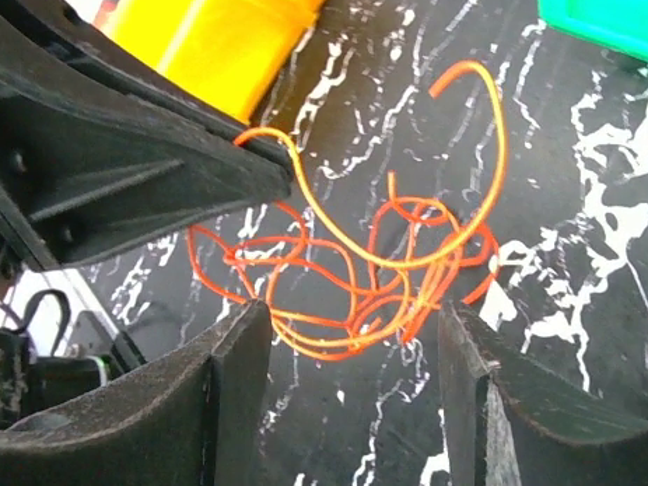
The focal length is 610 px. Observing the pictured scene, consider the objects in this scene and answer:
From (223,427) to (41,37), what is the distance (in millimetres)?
133

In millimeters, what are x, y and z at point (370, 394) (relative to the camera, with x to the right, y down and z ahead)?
(25, 79, 318)

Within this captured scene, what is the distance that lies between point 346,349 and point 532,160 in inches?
5.65

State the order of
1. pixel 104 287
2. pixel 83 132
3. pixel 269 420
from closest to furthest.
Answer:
pixel 83 132
pixel 269 420
pixel 104 287

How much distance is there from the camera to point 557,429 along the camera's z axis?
0.063 metres

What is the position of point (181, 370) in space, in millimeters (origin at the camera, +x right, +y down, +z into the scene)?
(-22, 20, 99)

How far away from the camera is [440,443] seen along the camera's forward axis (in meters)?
0.279

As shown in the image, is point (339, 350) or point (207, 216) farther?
point (339, 350)

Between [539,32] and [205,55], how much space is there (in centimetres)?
21.5

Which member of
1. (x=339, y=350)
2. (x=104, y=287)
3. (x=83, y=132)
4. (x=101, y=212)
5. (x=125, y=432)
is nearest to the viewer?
(x=125, y=432)

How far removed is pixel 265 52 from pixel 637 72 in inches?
9.96

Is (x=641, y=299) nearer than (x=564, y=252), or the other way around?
(x=641, y=299)

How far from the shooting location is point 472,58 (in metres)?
0.307

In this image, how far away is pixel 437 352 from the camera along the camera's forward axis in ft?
0.954

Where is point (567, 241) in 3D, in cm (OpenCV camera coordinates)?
(10.4, -0.1, 25.0)

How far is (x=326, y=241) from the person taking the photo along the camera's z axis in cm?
36.1

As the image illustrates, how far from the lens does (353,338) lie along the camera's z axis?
33.4 centimetres

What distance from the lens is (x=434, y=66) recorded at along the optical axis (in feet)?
1.071

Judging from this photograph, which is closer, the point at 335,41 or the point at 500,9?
the point at 500,9

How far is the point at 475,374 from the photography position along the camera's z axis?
0.092 m

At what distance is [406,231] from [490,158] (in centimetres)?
6.0

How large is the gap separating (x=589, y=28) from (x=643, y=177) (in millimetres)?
62

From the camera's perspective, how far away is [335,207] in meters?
0.365
